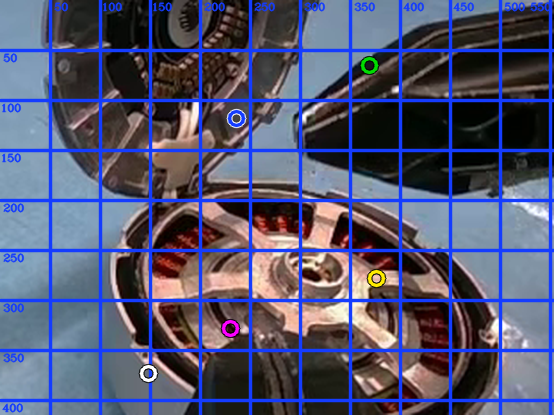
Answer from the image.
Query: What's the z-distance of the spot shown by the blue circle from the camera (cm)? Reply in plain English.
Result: Roughly 19.6 centimetres from the viewpoint.
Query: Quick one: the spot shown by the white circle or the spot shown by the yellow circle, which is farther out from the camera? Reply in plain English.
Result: The spot shown by the yellow circle is further away.
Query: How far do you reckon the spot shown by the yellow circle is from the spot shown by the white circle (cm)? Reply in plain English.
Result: Around 6.7 centimetres.
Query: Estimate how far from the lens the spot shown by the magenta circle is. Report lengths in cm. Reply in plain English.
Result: It's roughly 15.9 centimetres from the lens.
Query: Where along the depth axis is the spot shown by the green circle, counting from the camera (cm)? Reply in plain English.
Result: The spot shown by the green circle sits about 13.4 centimetres away.
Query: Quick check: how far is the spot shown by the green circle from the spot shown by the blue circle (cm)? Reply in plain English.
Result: Roughly 6.8 centimetres.
